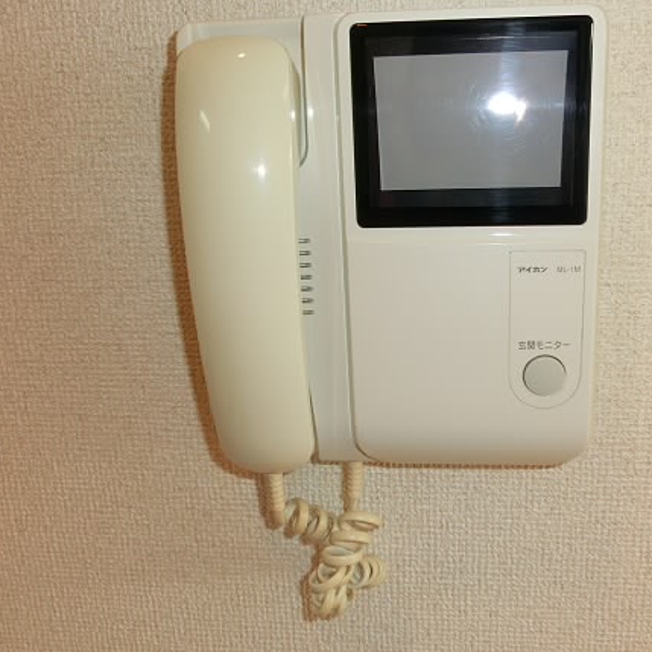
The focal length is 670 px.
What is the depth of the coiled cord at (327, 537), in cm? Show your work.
Endpoints: (281, 474), (329, 619)
Actual span ≈ 8.5 cm
Apparent span = sqrt((329 - 281)^2 + (619 - 474)^2) = 153 px
Depth = focal length * actual span / apparent span = 670 * 8.5 / 153 = 37.2 cm
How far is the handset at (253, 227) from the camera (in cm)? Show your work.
Endpoints: (231, 37), (254, 473)
Actual span ≈ 20.8 cm
Apparent span = sqrt((254 - 231)^2 + (473 - 37)^2) = 437 px
Depth = focal length * actual span / apparent span = 670 * 20.8 / 437 = 31.9 cm
